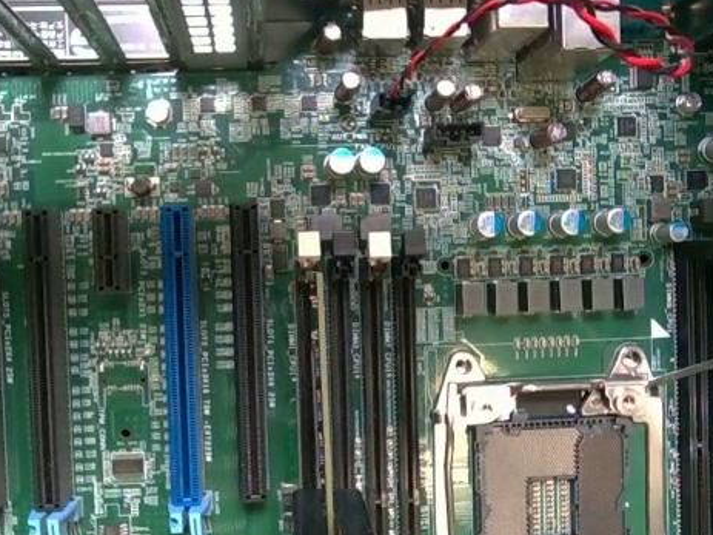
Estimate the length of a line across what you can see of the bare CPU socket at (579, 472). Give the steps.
Physical size ≈ 7.5 cm
Edge pixels: (438, 475), (663, 471)
Apparent size = √((663 - 438)² + (475 - 471)²) = 225 px
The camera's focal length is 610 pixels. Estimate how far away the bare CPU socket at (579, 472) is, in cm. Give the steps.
Distance from the camera = focal length · physical size / apparent size = 610 · 7.5 / 225 = 20.3 cm
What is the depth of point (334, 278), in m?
0.185
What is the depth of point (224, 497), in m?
0.191
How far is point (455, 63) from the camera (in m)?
0.191
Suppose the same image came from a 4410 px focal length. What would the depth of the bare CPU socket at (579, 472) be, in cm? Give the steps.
Distance from the camera = focal length · physical size / apparent size = 4410 · 7.5 / 225 = 147.0 cm
